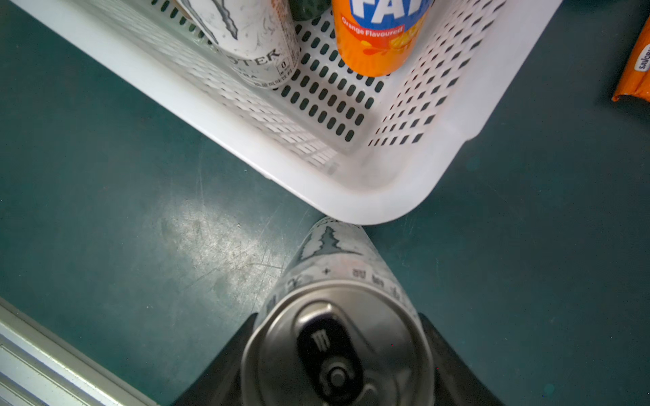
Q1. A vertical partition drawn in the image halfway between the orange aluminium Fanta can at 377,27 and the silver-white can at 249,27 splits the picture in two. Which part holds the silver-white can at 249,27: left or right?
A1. Left.

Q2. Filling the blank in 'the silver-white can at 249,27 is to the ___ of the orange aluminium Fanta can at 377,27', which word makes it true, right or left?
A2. Left.

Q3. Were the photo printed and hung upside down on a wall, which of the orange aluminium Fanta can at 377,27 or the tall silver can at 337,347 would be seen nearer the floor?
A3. The orange aluminium Fanta can.

